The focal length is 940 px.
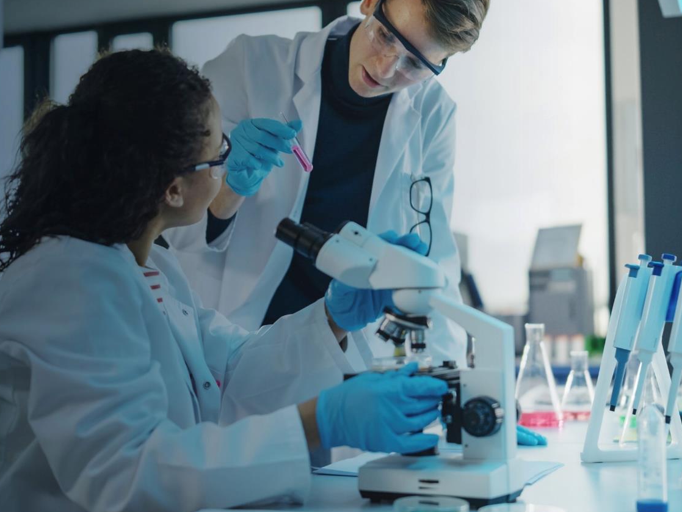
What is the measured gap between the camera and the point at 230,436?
1.06 m

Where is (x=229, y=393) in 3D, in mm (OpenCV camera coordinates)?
(-195, 240, 1622)

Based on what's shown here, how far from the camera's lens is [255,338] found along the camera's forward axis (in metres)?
1.69

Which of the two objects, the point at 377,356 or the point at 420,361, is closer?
the point at 420,361

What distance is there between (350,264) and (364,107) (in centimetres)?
116

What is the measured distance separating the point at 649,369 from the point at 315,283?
0.97 m

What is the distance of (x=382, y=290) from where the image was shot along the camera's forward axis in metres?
1.43

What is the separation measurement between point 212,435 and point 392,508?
0.22 metres

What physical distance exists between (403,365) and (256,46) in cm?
138

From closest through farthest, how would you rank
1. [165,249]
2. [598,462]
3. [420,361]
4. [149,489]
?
[149,489]
[420,361]
[598,462]
[165,249]

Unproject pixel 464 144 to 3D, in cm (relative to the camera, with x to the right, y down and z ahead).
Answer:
(59, -53, 454)

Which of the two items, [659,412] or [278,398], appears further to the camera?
[278,398]

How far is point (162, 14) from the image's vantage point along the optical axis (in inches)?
205

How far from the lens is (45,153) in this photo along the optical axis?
127 cm

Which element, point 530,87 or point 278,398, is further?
point 530,87

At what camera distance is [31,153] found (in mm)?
1309

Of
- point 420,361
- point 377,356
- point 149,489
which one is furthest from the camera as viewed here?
point 377,356

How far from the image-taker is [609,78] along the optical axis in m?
4.41

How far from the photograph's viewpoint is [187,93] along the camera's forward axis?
1.35 meters

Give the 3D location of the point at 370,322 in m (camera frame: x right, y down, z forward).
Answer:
(0.05, 0.11, 1.53)

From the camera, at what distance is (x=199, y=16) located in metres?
5.16

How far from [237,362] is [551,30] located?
11.0 feet

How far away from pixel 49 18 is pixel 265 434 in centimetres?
486
